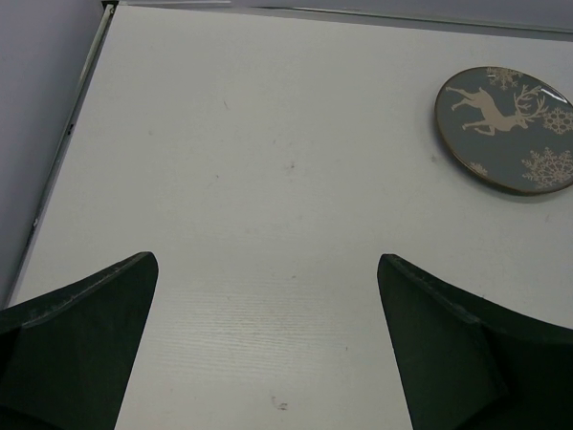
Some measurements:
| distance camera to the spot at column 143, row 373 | 14.1 inches |
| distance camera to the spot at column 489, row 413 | 2.8 inches |
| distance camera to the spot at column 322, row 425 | 13.6 inches |
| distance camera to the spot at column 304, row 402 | 13.9 inches |
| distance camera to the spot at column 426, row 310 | 4.0 inches |
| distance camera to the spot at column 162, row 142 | 18.9 inches |
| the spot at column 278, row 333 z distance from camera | 15.1 inches |
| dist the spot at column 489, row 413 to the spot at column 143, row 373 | 14.1 inches |
